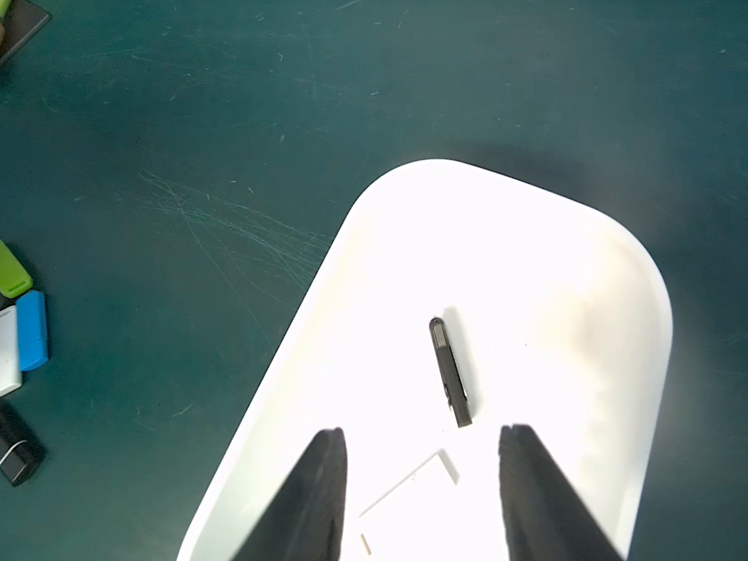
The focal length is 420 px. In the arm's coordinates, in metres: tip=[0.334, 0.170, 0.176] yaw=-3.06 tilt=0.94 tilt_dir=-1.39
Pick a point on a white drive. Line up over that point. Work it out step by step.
White drive: pixel (411, 488)
Going straight down, the gripper lands at: (451, 456)
Gap right in the picture ≈ -0.023 m
Gap up in the picture ≈ -0.015 m
Picture right, in the arm's axes = (cos(yaw), sin(yaw)) = (cos(-3.06), sin(-3.06)) = (-0.997, -0.082)
Picture up, in the arm's axes = (-sin(yaw), cos(yaw)) = (0.082, -0.997)
Move = gap right × picture right + gap up × picture up = -0.023 × (-0.997, -0.082) + (-0.015) × (0.082, -0.997) = (0.022, 0.017) m
New position = tip + move = (0.334, 0.170) + (0.022, 0.017) = (0.356, 0.187) m
Length of the move = √(0.022² + 0.017²) = 0.028 m
Already lined up (within 0.02 m)? 0.028 ≥ 0.02, so no
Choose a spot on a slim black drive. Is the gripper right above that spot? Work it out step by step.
Slim black drive: pixel (448, 370)
Going straight down, the gripper lands at: (451, 456)
Gap right in the picture ≈ 0.000 m
Gap up in the picture ≈ 0.042 m
Picture right, in the arm's axes = (cos(yaw), sin(yaw)) = (cos(-3.06), sin(-3.06)) = (-0.997, -0.082)
Picture up, in the arm's axes = (-sin(yaw), cos(yaw)) = (0.082, -0.997)
Move = gap right × picture right + gap up × picture up = 0.000 × (-0.997, -0.082) + 0.042 × (0.082, -0.997) = (0.003, -0.042) m
New position = tip + move = (0.334, 0.170) + (0.003, -0.042) = (0.337, 0.128) m
Length of the move = √(0.003² + (-0.042)²) = 0.042 m
Lined up (within 0.02 m)? 0.042 ≥ 0.02, so no
